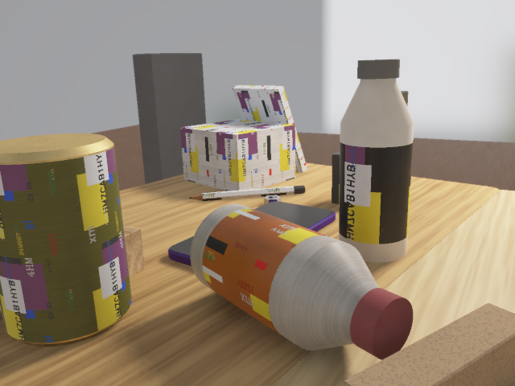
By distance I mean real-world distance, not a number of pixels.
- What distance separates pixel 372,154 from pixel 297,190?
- About 8 inches.
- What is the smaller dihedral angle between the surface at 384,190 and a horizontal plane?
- About 90 deg.
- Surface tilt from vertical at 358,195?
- About 0 deg.
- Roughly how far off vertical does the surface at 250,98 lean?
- About 22 deg.
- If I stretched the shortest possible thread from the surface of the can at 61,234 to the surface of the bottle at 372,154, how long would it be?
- About 7 inches.
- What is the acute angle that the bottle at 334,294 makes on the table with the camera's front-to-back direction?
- About 37 deg.
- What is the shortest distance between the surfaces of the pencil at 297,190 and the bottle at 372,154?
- About 6 inches.
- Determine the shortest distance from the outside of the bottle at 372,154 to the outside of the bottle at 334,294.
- About 3 inches.
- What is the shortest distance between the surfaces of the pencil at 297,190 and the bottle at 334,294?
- About 8 inches.
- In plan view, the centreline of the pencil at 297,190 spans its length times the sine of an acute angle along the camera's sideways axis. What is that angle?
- About 81 deg.
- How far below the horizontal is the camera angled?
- About 16 deg.
